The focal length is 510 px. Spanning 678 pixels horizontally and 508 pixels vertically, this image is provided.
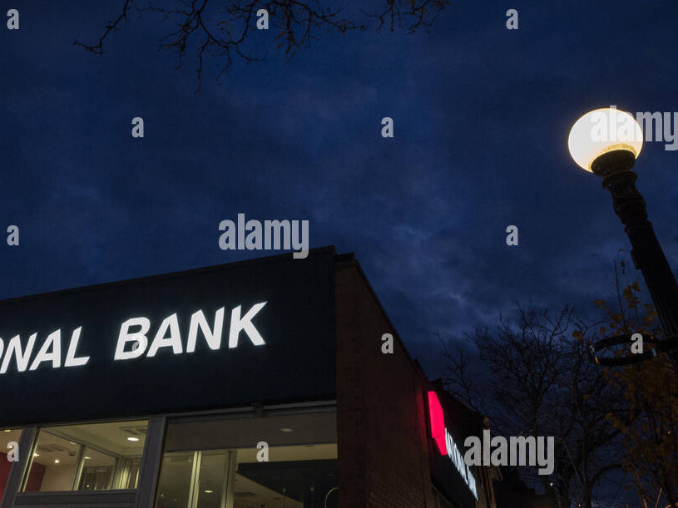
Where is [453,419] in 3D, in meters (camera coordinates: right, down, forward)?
(4.06, 6.08, 19.26)

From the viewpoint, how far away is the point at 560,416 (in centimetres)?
1815

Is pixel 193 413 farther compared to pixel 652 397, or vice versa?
pixel 652 397

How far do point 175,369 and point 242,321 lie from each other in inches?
53.9

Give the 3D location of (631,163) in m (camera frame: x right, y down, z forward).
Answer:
(1.89, -0.58, 3.73)

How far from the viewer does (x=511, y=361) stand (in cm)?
2034

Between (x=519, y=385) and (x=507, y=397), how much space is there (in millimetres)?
797

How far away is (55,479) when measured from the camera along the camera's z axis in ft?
25.0

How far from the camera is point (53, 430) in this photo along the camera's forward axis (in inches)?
333

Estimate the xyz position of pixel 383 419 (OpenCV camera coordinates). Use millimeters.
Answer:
(642, 2575, 8003)

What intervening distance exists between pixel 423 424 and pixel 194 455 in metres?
4.99

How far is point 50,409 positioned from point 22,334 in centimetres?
188

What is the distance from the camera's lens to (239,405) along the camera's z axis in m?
7.59

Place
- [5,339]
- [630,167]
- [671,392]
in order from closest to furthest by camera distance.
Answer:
[630,167], [5,339], [671,392]

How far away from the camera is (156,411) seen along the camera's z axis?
7825 mm

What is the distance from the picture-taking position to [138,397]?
26.2 feet

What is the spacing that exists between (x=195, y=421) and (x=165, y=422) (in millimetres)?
481

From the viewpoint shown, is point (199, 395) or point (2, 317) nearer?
point (199, 395)

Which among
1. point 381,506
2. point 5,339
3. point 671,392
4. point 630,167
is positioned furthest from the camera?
point 671,392

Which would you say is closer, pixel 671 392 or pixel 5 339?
pixel 5 339

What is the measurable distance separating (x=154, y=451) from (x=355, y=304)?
3901 millimetres

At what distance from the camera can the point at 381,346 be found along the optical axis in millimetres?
8901

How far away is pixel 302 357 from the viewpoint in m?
7.67
